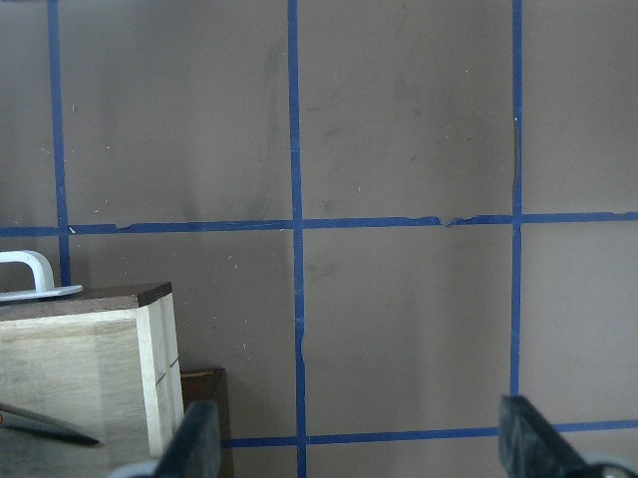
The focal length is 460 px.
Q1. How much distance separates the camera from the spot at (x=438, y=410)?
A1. The camera is 515 millimetres from the spot at (x=438, y=410).

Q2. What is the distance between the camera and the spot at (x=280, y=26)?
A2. I'd estimate 475 millimetres.

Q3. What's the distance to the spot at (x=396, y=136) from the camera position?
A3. 489 millimetres.

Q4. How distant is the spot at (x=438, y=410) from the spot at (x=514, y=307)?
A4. The distance is about 143 millimetres.

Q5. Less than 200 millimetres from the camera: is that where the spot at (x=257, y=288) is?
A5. no

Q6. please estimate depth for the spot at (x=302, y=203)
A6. It's roughly 490 millimetres from the lens.

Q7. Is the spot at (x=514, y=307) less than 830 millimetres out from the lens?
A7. yes

